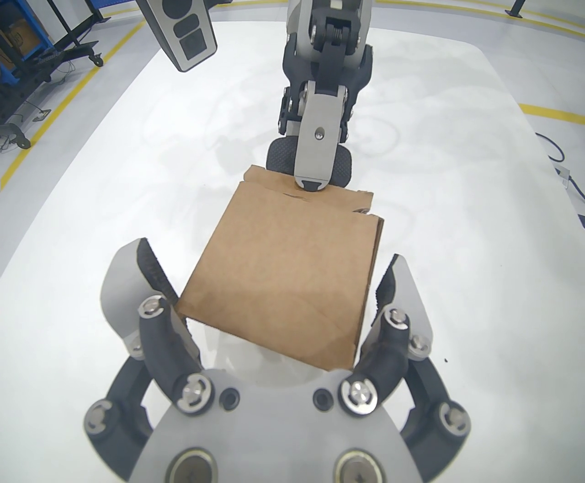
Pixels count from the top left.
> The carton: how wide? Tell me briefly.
Best guess: 8.6 cm.
